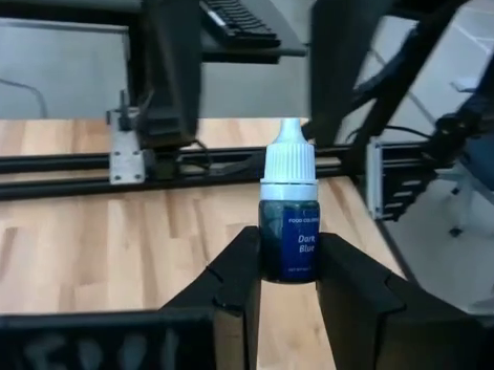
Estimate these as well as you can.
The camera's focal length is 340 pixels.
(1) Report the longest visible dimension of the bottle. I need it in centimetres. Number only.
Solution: 4.9
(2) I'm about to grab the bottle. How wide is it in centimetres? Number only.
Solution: 1.6
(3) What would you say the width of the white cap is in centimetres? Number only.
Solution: 1.5
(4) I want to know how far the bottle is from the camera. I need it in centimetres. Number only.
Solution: 9.6
